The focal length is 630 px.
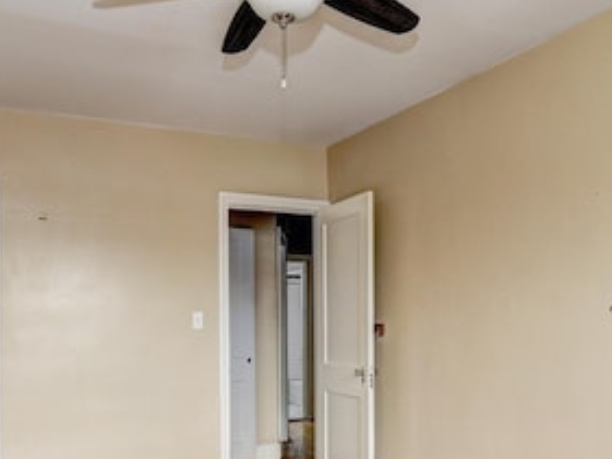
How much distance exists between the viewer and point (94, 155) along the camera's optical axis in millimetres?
4153

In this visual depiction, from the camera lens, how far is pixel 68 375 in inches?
151

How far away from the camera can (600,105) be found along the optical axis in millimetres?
2994

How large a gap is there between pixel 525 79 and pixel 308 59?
1.08 m

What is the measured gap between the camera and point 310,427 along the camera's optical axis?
7124 millimetres

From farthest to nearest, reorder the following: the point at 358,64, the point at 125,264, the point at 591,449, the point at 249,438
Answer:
the point at 249,438 → the point at 125,264 → the point at 358,64 → the point at 591,449

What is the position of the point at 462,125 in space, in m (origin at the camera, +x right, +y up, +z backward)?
(0.85, 0.55, -3.73)

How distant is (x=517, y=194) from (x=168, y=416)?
8.42ft

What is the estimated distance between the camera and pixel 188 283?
432cm

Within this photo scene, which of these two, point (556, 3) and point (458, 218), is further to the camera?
point (458, 218)

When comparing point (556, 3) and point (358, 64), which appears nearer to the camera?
point (556, 3)

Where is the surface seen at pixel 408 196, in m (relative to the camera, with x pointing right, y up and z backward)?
(0.62, 0.18, -4.11)

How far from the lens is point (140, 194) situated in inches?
167

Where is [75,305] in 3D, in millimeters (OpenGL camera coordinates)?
(-1501, -497, -3932)

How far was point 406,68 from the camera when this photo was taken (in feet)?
11.6

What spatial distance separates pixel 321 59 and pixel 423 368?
6.14 ft

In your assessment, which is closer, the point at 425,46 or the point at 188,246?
the point at 425,46

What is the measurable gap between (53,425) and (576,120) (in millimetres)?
3350

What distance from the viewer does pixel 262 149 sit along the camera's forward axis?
4.76 meters

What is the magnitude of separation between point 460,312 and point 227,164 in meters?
1.97

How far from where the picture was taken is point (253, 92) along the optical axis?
3.82 m

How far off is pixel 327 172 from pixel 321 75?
4.76ft

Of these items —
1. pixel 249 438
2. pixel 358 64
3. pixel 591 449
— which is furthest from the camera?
pixel 249 438
